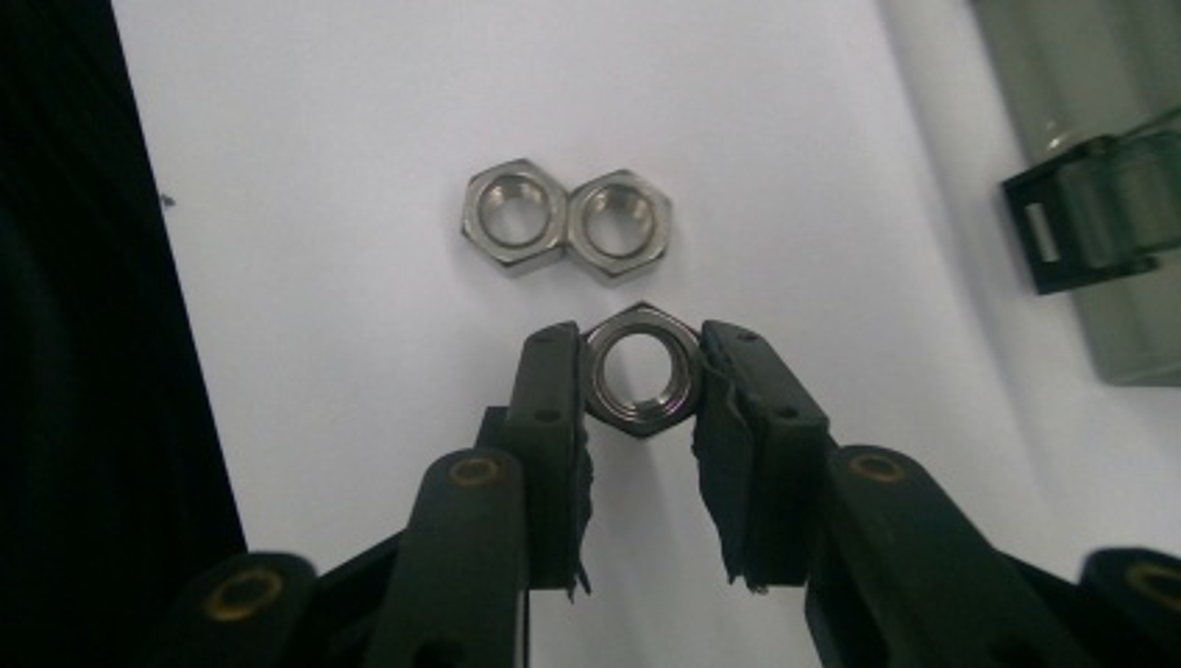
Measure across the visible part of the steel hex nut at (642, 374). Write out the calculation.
Actual size: about 2.2 cm
Opposite edges: (642, 304), (642, 438)
Apparent size = 438 - 304 = 134 px
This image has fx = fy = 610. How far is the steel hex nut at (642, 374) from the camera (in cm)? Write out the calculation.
Distance = focal length * actual size / apparent size = 610 * 2.2 / 134 = 10.0 cm
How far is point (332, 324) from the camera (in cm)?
13.2
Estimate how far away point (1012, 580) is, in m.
0.05
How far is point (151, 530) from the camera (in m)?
0.13
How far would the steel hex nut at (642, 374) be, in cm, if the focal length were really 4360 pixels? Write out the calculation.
Distance = focal length * actual size / apparent size = 4360 * 2.2 / 134 = 71.6 cm
